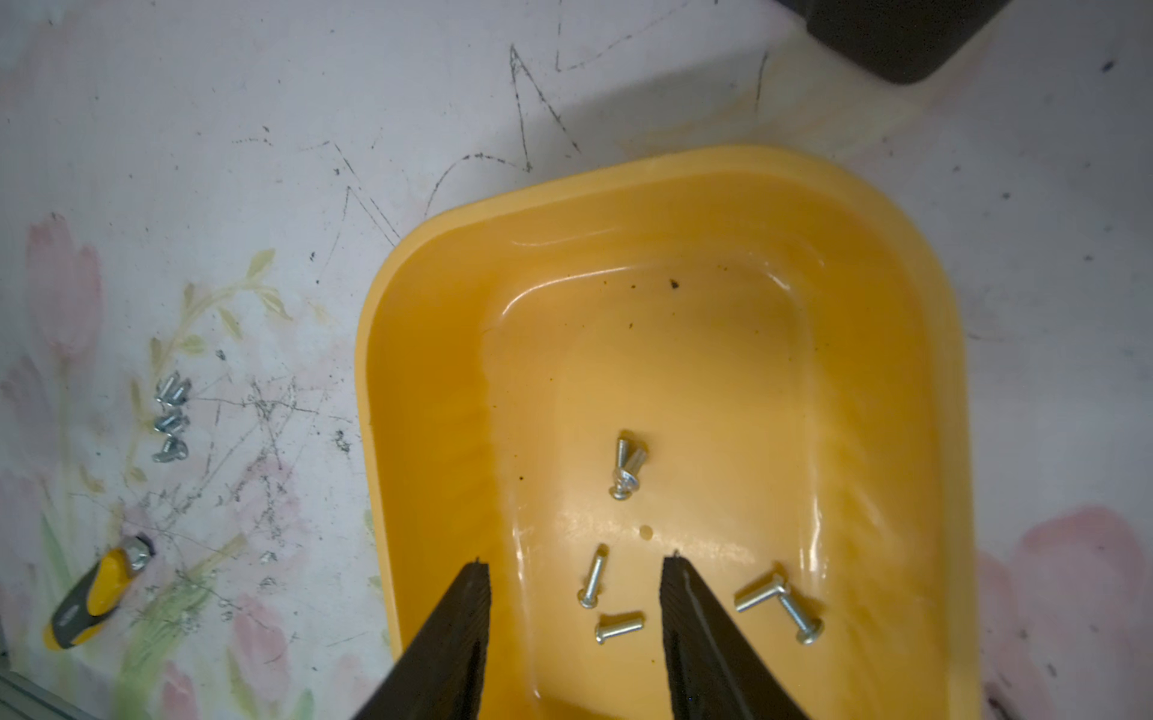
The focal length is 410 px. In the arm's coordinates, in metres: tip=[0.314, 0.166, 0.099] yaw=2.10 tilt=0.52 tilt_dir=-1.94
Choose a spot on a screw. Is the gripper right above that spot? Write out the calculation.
Screw: at (586, 593)
Going straight down, the gripper lands at: (636, 468)
Error right in the image ≈ -0.022 m
Error up in the image ≈ -0.057 m
Image right, in the arm's axes = (cos(yaw), sin(yaw)) = (cos(2.10), sin(2.10)) = (-0.505, 0.863)
Image up, in the arm's axes = (-sin(yaw), cos(yaw)) = (-0.863, -0.505)
Move = error right × image right + error up × image up = -0.022 × (-0.505, 0.863) + (-0.057) × (-0.863, -0.505) = (0.060, 0.010) m
Goal = tip + move = (0.314, 0.166) + (0.060, 0.010) = (0.374, 0.176) m
Distance to move = √(0.060² + 0.010²) = 0.061 m
Lined up (within 0.02 m)? 0.061 ≥ 0.02, so no
